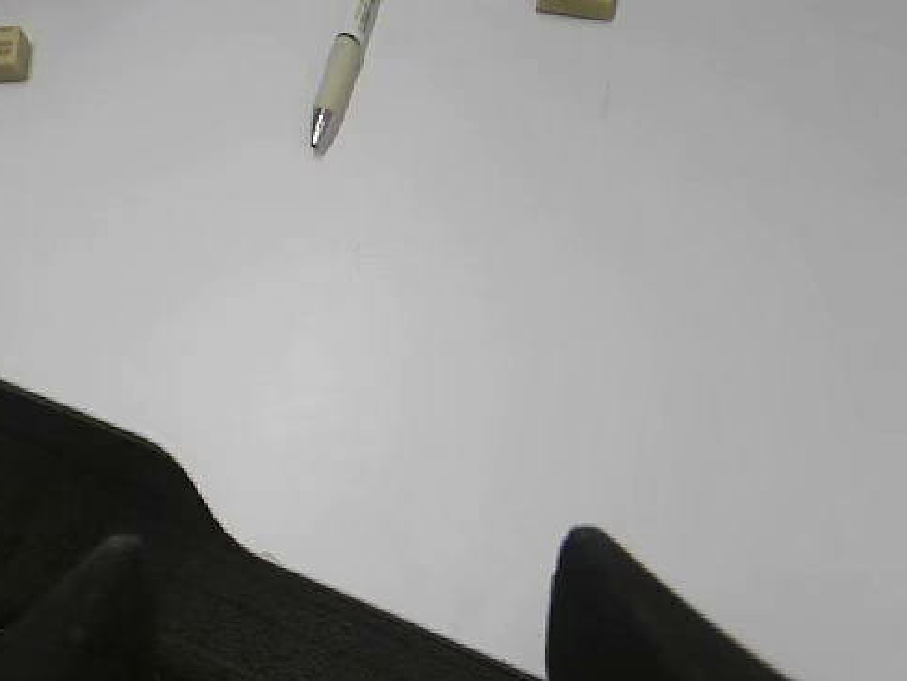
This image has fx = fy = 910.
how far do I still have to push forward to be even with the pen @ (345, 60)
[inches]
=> 12.5 in
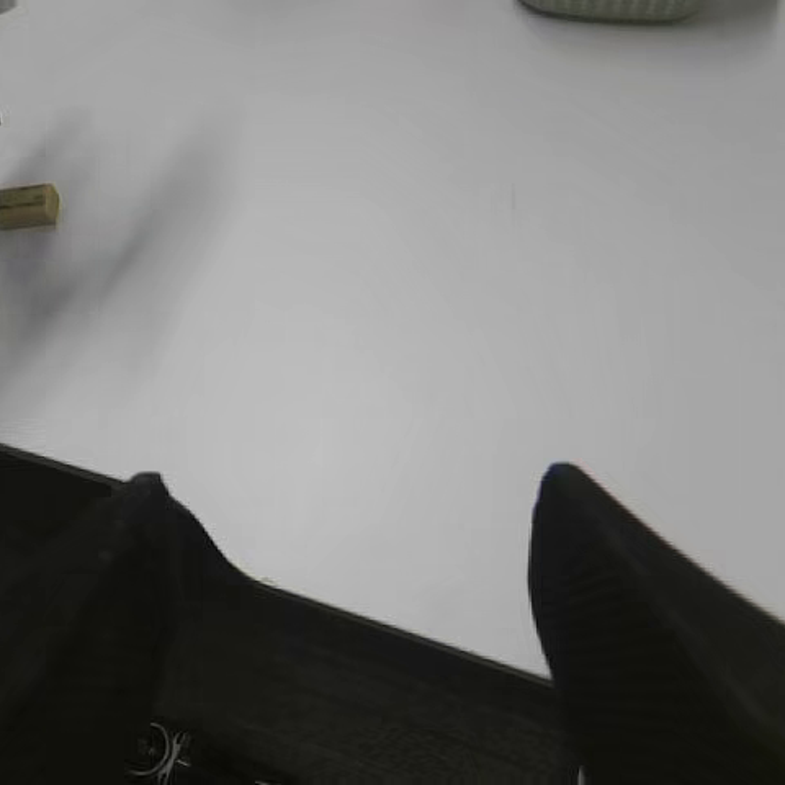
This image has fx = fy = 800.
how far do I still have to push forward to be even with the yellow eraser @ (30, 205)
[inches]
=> 13.6 in
